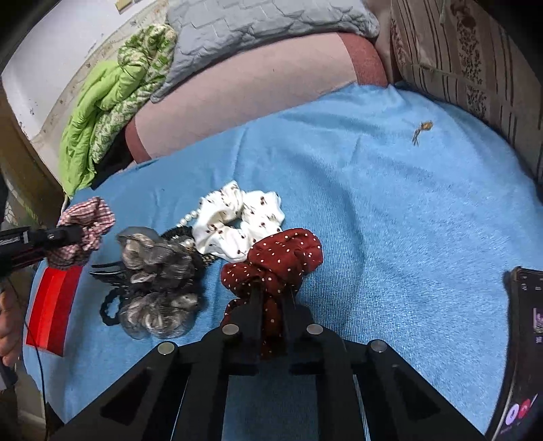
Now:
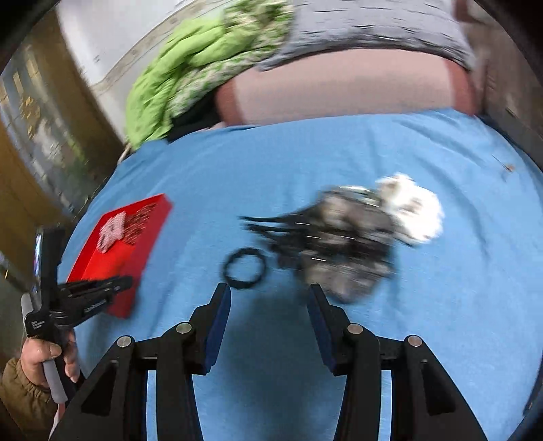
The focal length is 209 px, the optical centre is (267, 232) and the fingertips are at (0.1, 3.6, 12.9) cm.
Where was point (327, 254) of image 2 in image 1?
[148, 291]
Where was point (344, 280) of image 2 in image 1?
[152, 317]
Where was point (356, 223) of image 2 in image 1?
[144, 262]
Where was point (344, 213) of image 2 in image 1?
[135, 254]
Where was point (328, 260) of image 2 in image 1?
[140, 298]
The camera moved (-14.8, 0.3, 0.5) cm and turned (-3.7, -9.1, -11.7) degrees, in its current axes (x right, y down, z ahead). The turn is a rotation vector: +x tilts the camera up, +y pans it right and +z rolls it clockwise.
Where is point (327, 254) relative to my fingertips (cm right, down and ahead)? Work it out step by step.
Match in image 1: (148, 291)
Lens distortion: too large to triangulate
Estimated depth: about 17.2 cm
Right of the camera: about 5.1 cm
Down from the camera: about 1.8 cm
From the fingertips = (right, down, depth) - fingertips = (5.1, 1.8, 17.2) - (0.1, 3.6, 12.9) = (5.0, -1.8, 4.3) cm
Would the fingertips close on that exact spot? no
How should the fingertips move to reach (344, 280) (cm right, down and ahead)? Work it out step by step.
Match in image 1: (152, 317)
Lens distortion: too large to triangulate
Estimated depth: about 16.0 cm
Right of the camera: about 6.3 cm
Down from the camera: about 3.9 cm
From the fingertips = (right, down, depth) - fingertips = (6.3, 3.9, 16.0) - (0.1, 3.6, 12.9) = (6.2, 0.3, 3.1) cm
Would the fingertips close on that exact spot? no
